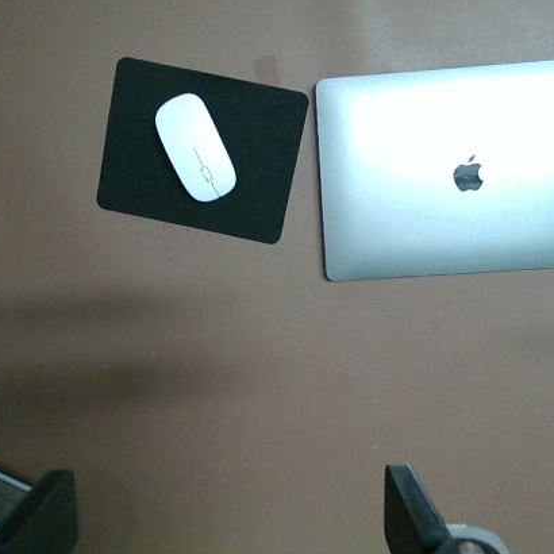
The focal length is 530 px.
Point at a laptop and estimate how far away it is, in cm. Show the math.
Pixel: (480, 168)
Edges: (465, 67), (478, 271)
Size in the image = sqrt((478 - 465)**2 + (271 - 67)**2) = 204 px
Real size ~ 20.9 cm
Depth = focal length * real size / size in the image = 530 * 20.9 / 204 = 54.3 cm
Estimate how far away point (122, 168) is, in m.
0.57
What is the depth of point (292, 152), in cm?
55.4
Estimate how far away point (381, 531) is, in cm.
62.5
